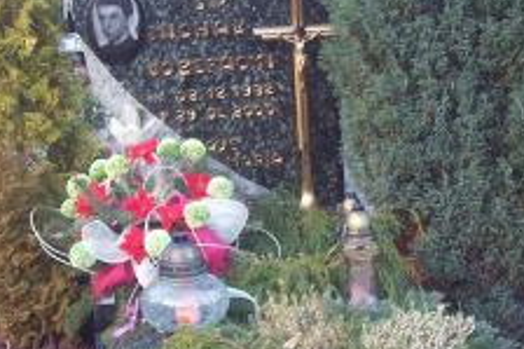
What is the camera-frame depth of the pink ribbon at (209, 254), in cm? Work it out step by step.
Edge pixels: (204, 226), (224, 275)
Real span parallel to the image plane: about 14.6 cm
Apparent span = sqrt((224 - 204)^2 + (275 - 226)^2) = 53 px
Focal length: about 1560 px
Distance from the camera = focal length * real span / apparent span = 1560 * 14.6 / 53 = 429.7 cm
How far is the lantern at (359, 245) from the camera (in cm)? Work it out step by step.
Edge pixels: (354, 199), (356, 306)
Real span parallel to the image plane: about 29.2 cm
Apparent span = sqrt((356 - 354)^2 + (306 - 199)^2) = 107 px
Distance from the camera = focal length * real span / apparent span = 1560 * 29.2 / 107 = 425.7 cm
